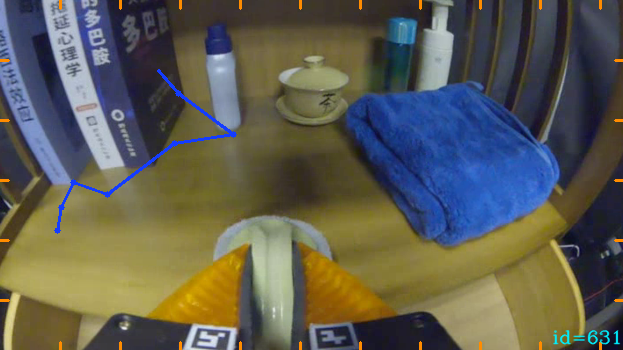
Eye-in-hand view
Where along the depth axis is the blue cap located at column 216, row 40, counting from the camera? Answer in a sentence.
The camera is 248 millimeters from the blue cap located at column 216, row 40.
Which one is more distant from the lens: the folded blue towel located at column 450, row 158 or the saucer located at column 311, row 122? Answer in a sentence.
It's the saucer.
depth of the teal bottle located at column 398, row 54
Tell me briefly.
Looks like 319 millimeters.
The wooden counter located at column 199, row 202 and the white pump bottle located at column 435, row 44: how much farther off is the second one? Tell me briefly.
Something like 83 millimeters.
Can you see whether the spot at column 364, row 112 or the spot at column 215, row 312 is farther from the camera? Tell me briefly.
The spot at column 364, row 112, I'd say.
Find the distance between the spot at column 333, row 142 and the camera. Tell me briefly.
Depth: 305 millimeters.
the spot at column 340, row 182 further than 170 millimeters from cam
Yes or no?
Yes
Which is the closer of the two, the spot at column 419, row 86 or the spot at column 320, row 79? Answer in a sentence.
The spot at column 320, row 79 is nearer.
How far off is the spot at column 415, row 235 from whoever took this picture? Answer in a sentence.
It's 206 millimeters away.
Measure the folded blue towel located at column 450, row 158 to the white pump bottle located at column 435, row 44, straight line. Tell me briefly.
About 218 millimeters.
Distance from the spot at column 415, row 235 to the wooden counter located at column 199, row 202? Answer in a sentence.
That's roughly 176 millimeters.
